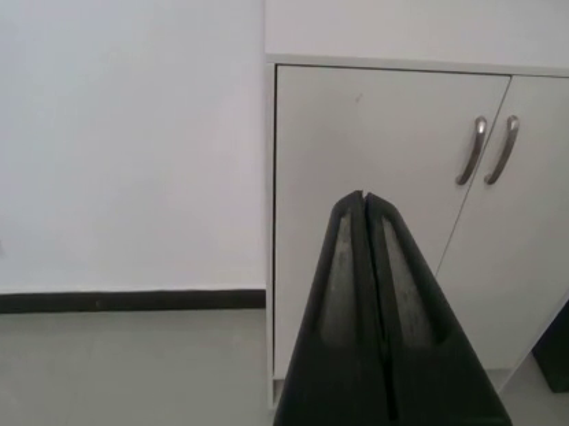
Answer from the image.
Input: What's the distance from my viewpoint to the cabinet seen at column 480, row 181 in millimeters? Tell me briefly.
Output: It's about 489 millimeters away.
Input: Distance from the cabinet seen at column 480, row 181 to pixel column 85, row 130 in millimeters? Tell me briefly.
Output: roughly 586 millimeters
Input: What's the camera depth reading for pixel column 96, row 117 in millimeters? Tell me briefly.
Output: Depth: 715 millimeters.
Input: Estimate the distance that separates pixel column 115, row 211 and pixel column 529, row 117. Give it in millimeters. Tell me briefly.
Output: The distance is about 685 millimeters.
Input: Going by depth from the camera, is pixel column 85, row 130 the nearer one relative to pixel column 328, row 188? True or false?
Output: false
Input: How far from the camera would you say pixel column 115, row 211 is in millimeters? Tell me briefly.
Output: 836 millimeters from the camera.
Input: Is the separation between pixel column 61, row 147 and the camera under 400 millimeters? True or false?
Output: false
